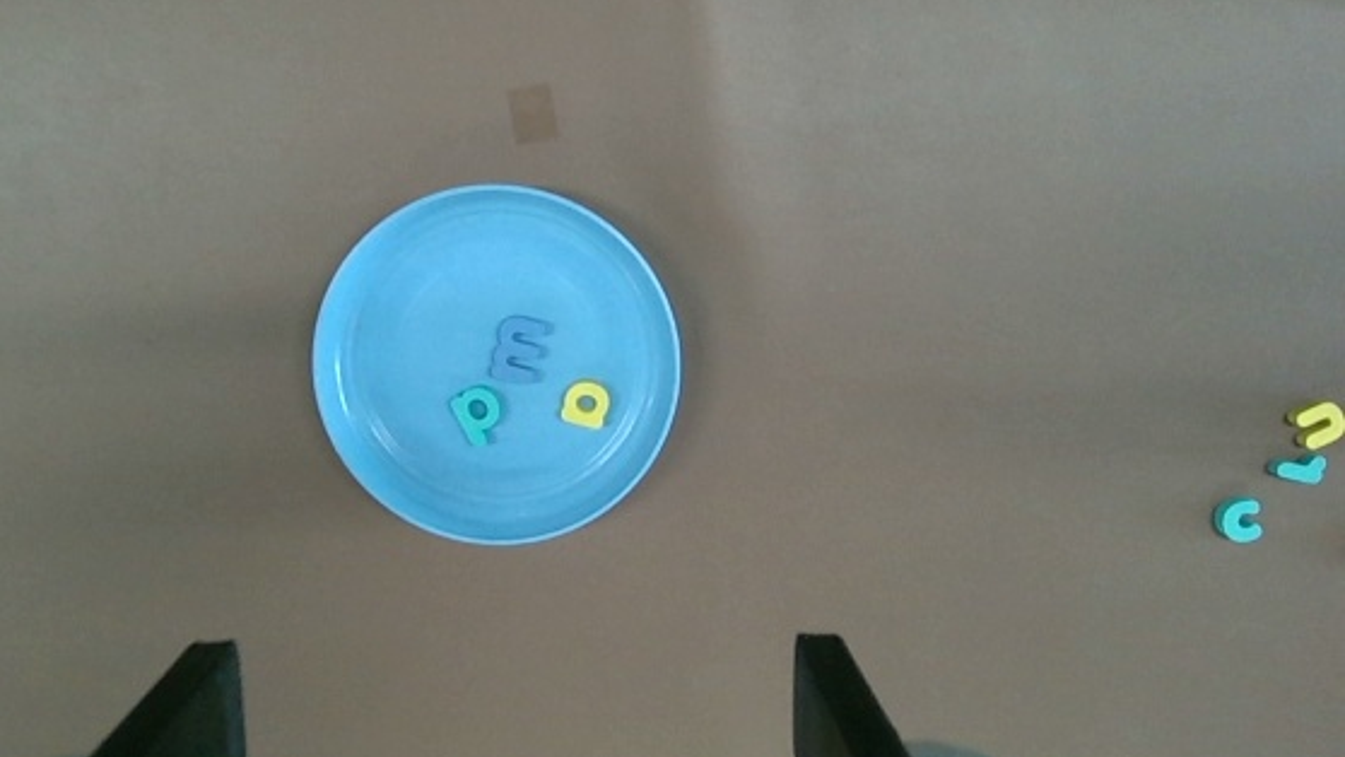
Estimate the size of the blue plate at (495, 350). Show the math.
Real span ≈ 19.8 cm
Opposite edges: (314, 365), (678, 365)
Span in the image = 678 − 314 = 364 px
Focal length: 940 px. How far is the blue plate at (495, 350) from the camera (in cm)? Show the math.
Depth = focal length × real span ÷ span in the image = 940 × 19.8 ÷ 364 = 51.1 cm
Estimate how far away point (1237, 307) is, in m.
0.520
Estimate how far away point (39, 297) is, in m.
0.527
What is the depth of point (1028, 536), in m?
0.539
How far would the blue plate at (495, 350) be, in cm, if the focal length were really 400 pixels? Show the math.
Depth = focal length × real span ÷ span in the image = 400 × 19.8 ÷ 364 = 21.8 cm
